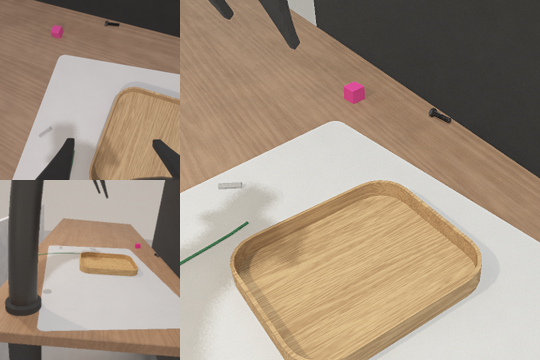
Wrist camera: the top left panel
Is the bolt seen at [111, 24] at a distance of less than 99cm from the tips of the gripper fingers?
yes

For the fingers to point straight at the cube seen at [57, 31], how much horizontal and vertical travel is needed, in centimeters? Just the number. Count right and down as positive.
[-10.4, -12.3]

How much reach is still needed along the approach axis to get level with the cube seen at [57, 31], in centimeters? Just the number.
39.8

